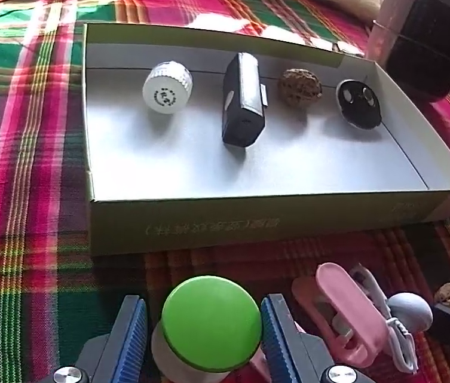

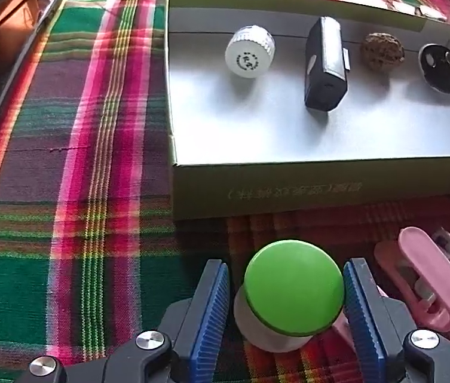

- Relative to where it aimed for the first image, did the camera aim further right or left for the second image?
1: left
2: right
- 1
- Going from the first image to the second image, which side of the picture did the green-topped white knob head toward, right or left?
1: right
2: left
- 1
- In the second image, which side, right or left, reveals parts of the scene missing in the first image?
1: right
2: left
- 2
